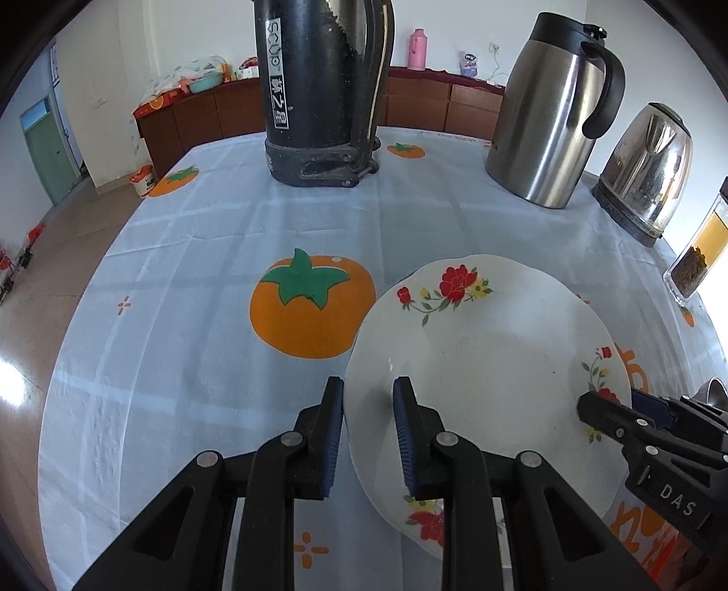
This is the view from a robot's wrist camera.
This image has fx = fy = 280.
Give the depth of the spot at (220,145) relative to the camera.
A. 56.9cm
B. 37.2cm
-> B
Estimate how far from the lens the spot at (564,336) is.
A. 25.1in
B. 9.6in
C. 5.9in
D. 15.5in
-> C
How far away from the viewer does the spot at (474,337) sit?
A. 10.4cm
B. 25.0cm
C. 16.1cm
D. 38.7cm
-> C
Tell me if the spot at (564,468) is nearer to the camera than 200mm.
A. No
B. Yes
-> B
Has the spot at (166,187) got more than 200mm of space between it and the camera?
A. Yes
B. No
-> A
